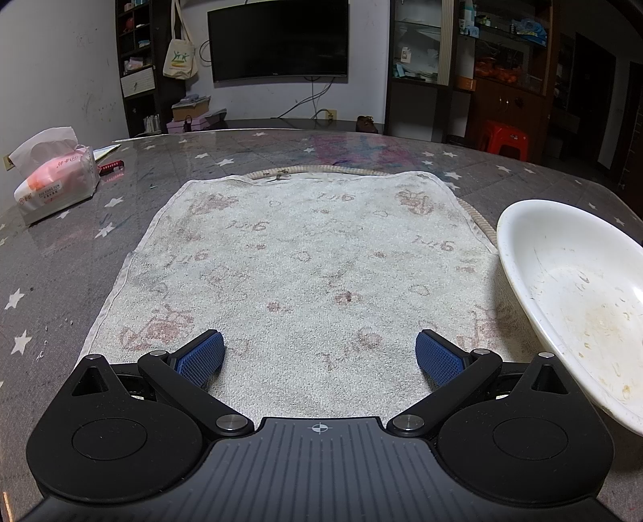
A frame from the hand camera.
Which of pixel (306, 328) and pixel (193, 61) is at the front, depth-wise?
Pixel (306, 328), by the look of it.

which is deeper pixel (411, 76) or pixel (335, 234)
My answer is pixel (411, 76).

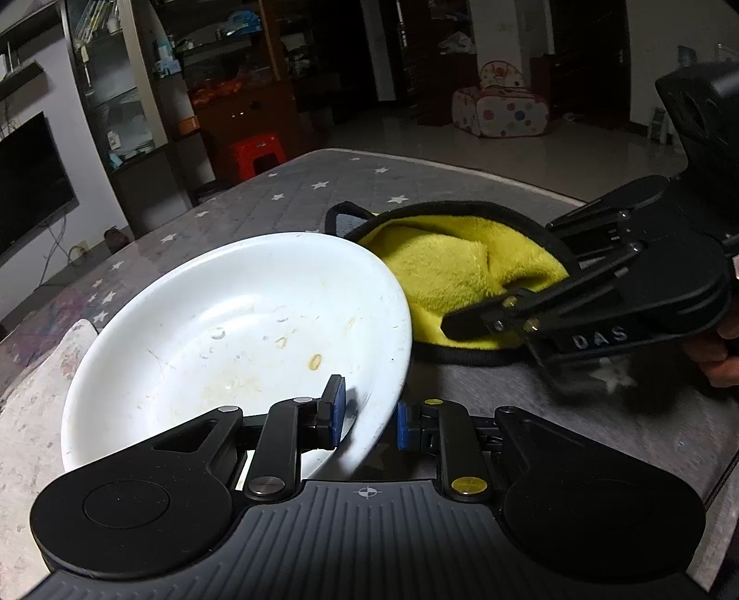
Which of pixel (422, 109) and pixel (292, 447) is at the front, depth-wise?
Pixel (292, 447), by the look of it.

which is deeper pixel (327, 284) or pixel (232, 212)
My answer is pixel (232, 212).

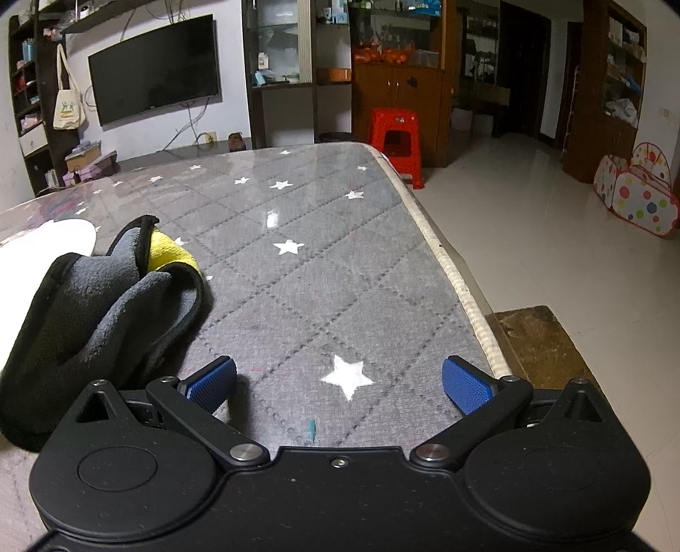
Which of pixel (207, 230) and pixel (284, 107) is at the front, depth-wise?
Pixel (207, 230), by the look of it.

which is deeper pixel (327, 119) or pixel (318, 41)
My answer is pixel (327, 119).

